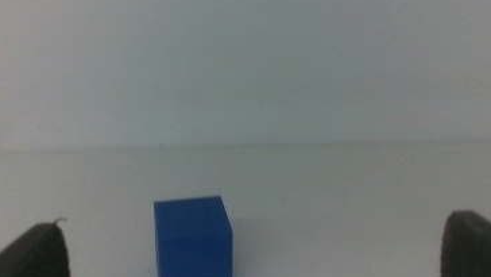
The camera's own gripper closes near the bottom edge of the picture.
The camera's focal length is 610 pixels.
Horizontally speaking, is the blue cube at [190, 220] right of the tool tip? No.
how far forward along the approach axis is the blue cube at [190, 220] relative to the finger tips 0.265 m.
